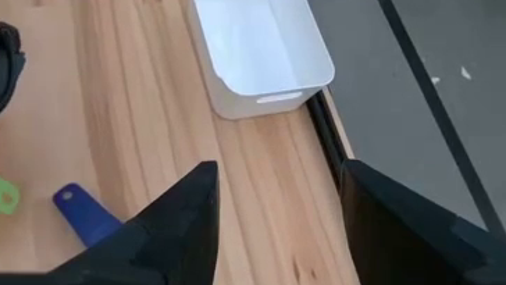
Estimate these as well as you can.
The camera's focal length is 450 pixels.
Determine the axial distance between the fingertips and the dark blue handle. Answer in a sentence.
Projected onto the approach axis, the distance from the fingertips to the dark blue handle comes to 27.4 centimeters.
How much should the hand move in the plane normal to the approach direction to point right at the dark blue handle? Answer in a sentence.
For the TCP to aim directly at the dark blue handle, the required in-plane correction is 15.4 centimeters to the left and 21.2 centimeters down.
